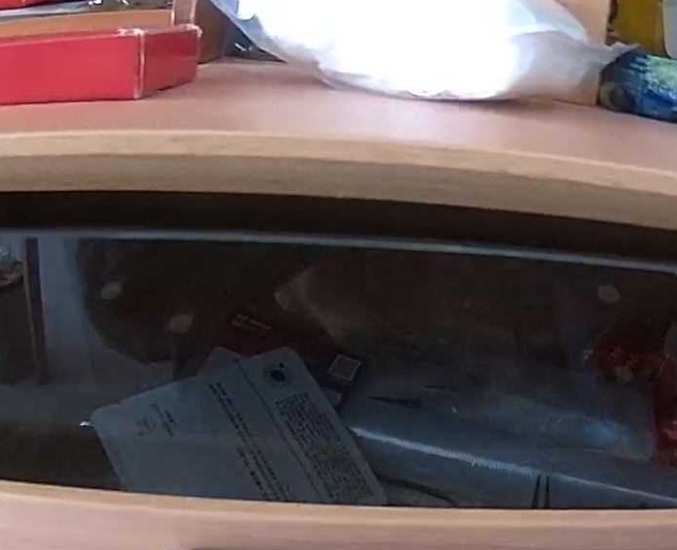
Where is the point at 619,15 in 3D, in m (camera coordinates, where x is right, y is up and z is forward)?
(0.129, 0.129, 0.313)

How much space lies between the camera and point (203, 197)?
16.0cm

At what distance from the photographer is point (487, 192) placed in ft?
0.488

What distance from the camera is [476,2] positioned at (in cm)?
20.1

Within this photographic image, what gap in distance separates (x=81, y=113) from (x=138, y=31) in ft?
0.100

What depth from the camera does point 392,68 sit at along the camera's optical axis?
0.209 meters

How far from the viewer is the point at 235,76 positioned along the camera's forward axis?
0.232 meters

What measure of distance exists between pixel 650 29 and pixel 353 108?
0.204m

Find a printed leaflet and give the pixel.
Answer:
(241, 434)

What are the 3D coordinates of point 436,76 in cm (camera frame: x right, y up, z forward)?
(2.7, 5.9, 20.6)

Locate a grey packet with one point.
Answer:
[508, 434]

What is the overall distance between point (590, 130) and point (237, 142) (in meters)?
0.098

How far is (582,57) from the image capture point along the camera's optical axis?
210 mm

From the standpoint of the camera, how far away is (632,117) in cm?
23.0

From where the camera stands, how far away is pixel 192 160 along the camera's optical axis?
0.144 metres
